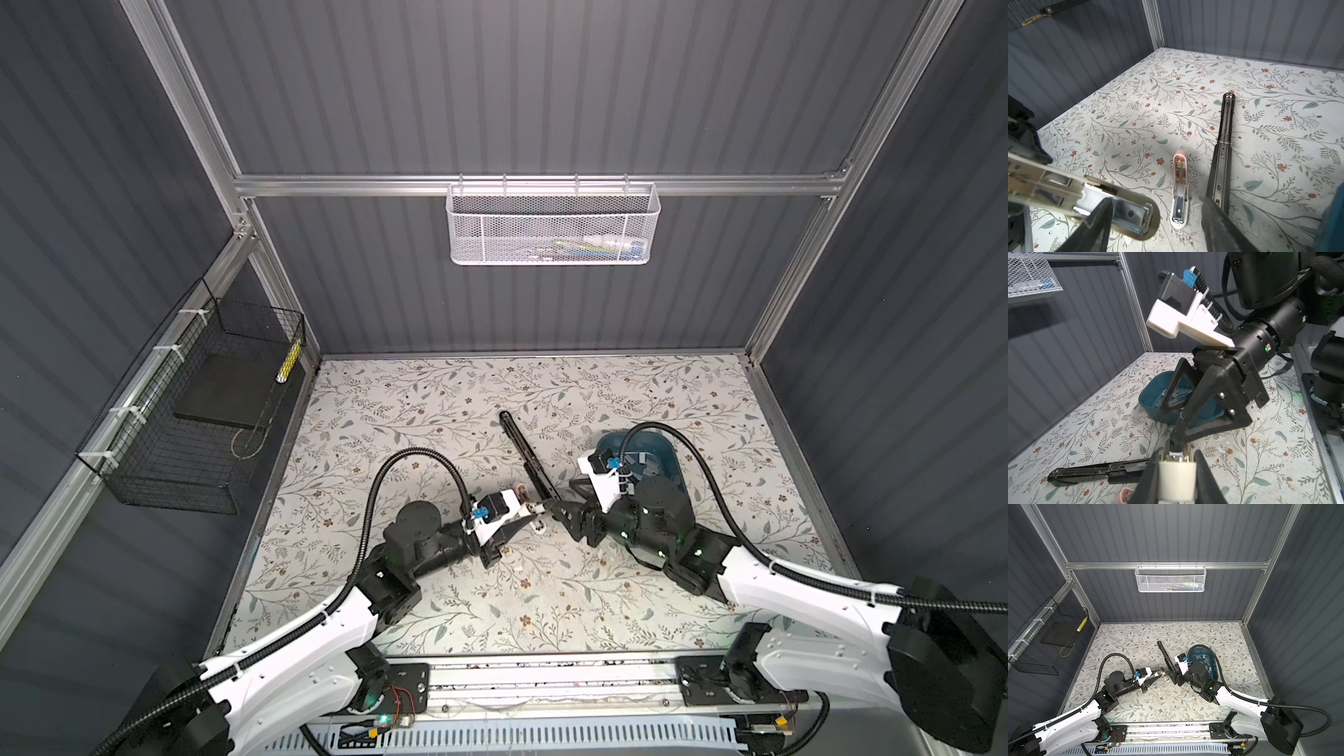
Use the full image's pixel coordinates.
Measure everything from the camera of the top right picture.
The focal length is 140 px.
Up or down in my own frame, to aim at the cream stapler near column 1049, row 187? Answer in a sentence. Shift up.
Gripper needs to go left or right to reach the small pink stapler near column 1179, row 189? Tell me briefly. Going by the photo, right.
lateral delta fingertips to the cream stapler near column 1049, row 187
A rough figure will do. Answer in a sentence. My estimate is 7cm to the left.
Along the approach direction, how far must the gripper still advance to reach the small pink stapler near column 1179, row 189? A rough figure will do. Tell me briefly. 11cm or so.
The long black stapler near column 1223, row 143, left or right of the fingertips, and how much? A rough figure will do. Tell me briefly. Something like 13cm to the right.
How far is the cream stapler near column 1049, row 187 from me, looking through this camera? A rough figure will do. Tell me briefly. 9cm or so.
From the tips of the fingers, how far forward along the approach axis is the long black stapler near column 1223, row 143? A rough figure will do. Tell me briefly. 16cm or so.
